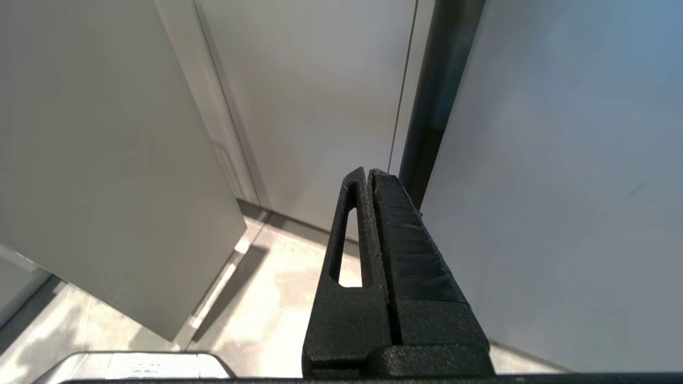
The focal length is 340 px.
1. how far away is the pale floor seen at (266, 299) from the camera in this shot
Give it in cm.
85.3
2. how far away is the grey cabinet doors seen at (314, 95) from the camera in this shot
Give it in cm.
52.7
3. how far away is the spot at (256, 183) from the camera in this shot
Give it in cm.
80.5
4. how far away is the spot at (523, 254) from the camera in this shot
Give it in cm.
48.3
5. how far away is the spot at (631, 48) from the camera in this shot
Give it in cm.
25.8
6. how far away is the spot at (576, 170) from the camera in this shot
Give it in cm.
35.3
